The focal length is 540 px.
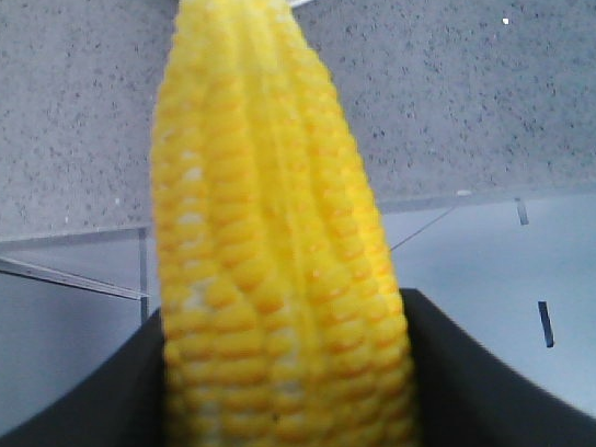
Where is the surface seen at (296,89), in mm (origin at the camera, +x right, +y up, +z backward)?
(0, 24, -95)

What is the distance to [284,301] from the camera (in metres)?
0.09

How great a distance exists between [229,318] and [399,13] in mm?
356

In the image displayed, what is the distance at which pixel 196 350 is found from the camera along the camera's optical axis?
0.09 meters

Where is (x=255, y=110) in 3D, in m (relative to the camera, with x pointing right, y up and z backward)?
(-0.007, 0.019, -0.090)

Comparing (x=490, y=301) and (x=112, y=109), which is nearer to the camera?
(x=112, y=109)

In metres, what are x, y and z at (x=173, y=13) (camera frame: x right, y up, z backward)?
(-0.091, 0.153, -0.385)

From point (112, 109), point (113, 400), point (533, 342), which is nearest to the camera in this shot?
point (113, 400)

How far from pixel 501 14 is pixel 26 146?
1.137ft

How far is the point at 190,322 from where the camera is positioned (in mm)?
89

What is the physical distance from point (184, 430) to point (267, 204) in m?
0.04

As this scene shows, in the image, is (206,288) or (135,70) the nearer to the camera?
(206,288)

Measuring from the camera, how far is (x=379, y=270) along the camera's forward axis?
0.10 metres

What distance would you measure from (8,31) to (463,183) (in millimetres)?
337

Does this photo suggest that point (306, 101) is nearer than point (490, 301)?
Yes

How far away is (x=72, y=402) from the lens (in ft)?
0.26

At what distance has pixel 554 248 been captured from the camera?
3.832 feet

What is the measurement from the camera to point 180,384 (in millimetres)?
90

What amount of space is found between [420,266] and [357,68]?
826 millimetres

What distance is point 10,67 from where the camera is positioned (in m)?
0.37

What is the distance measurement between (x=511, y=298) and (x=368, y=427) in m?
1.25

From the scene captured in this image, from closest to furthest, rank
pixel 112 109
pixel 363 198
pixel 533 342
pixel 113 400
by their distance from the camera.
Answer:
pixel 113 400 < pixel 363 198 < pixel 112 109 < pixel 533 342

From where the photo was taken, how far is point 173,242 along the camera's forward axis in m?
0.09
